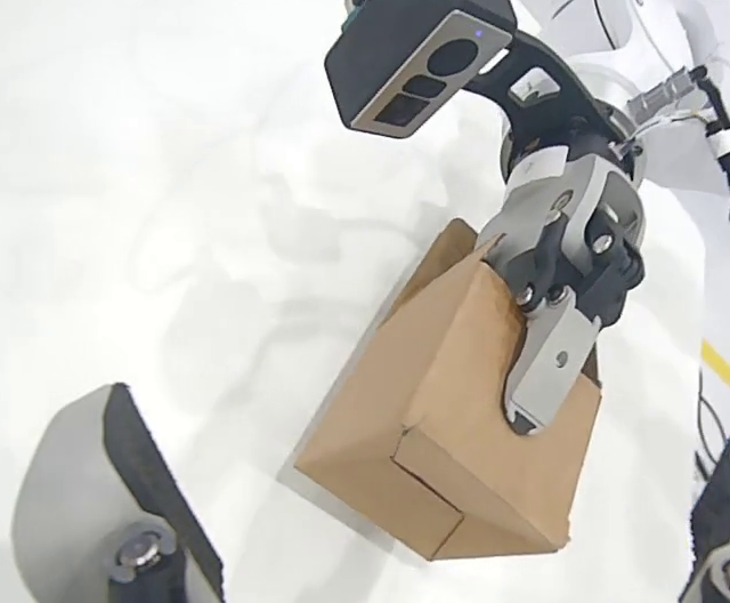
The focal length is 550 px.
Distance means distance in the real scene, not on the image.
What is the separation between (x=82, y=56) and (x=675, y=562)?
492 millimetres

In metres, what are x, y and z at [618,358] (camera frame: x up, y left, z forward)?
(-0.045, -0.216, 0.442)

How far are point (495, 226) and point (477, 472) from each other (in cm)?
12.3

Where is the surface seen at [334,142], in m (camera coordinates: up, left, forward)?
(0.097, 0.017, 0.366)

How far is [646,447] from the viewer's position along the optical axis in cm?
40.9

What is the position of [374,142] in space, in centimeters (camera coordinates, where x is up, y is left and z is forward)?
(10.4, -0.8, 38.7)

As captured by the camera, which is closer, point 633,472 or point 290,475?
point 290,475

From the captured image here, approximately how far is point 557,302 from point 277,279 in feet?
0.500

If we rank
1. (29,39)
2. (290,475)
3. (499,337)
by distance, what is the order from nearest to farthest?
(499,337) → (290,475) → (29,39)

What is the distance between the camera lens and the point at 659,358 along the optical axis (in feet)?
1.583

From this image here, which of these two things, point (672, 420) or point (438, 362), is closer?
point (438, 362)

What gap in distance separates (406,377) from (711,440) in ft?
5.682

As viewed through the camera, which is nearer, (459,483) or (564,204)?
(459,483)

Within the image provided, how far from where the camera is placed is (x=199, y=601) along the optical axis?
0.077 metres

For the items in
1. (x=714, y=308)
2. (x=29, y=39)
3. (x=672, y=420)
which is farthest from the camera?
(x=714, y=308)

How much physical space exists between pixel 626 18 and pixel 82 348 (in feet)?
0.962

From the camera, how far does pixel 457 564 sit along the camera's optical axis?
0.883 feet

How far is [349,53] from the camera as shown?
21.2cm

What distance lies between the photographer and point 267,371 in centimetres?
26.9

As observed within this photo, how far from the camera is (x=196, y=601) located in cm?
7.7

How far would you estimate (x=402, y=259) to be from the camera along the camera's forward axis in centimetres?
35.1

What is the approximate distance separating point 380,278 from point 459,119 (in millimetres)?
188

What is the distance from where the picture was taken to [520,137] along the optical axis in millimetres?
272
